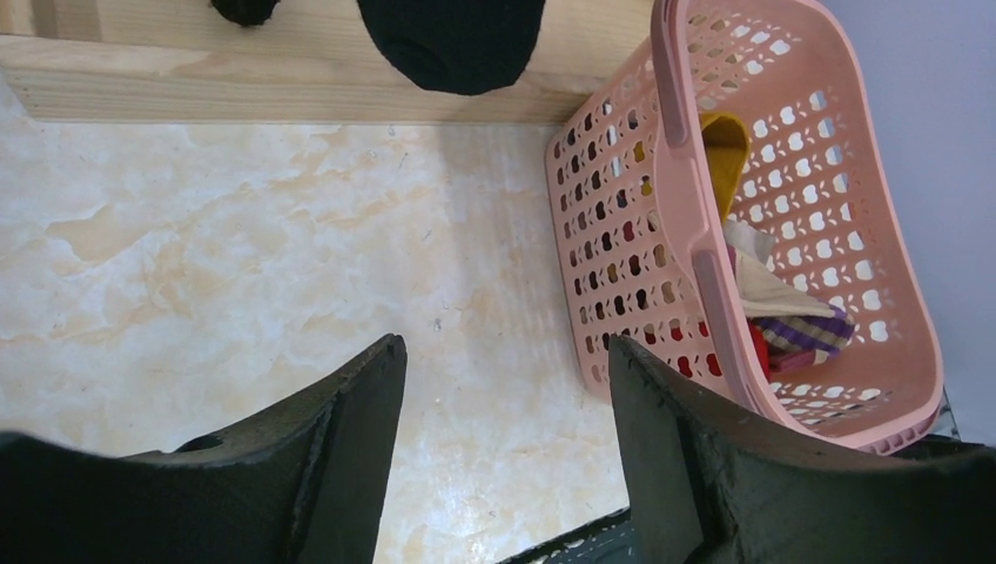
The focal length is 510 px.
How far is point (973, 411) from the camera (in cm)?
63.7
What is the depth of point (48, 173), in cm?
26.9
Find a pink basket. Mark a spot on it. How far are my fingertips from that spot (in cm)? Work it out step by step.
Where the fingertips would meet: pixel (506, 348), depth ~ 14.9 cm
Pink basket: pixel (748, 58), depth ~ 38.3 cm
Forward = object depth - fingertip depth = 38.3 - 14.9 = 23.4 cm
Right of the fingertips ~ 18.5 cm
Down from the fingertips ~ -19.0 cm
Straight-line distance = sqrt(forward**2 + right**2 + down**2) = sqrt(23.4**2 + 18.5**2 + (-19.0)**2) = 35.4 cm
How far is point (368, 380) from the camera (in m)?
0.11
